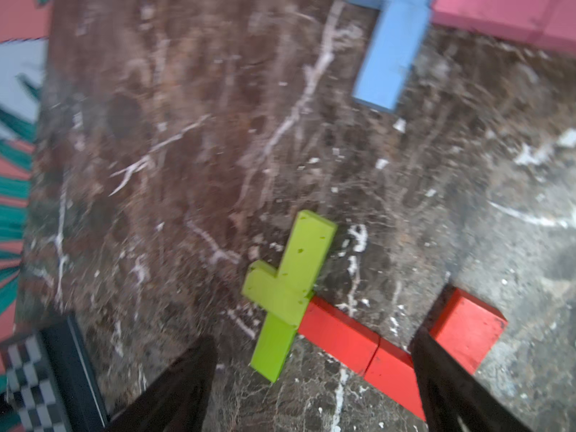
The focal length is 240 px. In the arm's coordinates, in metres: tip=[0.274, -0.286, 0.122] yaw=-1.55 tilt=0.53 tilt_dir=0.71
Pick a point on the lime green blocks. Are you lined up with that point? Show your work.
Lime green blocks: at (292, 284)
Spot straight below the gripper: (360, 267)
Gap right in the picture ≈ -0.054 m
Gap up in the picture ≈ -0.015 m
Picture right, in the arm's axes = (cos(yaw), sin(yaw)) = (cos(-1.55), sin(-1.55)) = (0.021, -1.000)
Picture up, in the arm's axes = (-sin(yaw), cos(yaw)) = (1.000, 0.021)
Move = gap right * picture right + gap up * picture up = -0.054 * (0.021, -1.000) + (-0.015) * (1.000, 0.021) = (-0.016, 0.054) m
Goal = tip + move = (0.274, -0.286) + (-0.016, 0.054) = (0.258, -0.232) m
Length of the move = sqrt((-0.016)^2 + 0.054^2) = 0.056 m
Lined up (within 0.02 m)? 0.056 >= 0.02, so no
